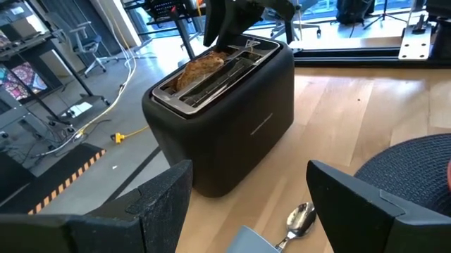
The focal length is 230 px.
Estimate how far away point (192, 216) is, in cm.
36.7
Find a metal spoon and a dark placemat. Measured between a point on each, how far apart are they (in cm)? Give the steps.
Metal spoon: at (303, 216), depth ≈ 30.2 cm
Dark placemat: at (406, 171), depth ≈ 32.3 cm
Difference across the image ≈ 16.5 cm
Depth difference = 32.3 - 30.2 = 2.1 cm
Distance = sqrt(difference across the image^2 + depth difference^2) = sqrt(16.5^2 + 2.1^2) = 16.6 cm
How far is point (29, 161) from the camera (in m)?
2.36
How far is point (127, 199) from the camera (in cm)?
6.7
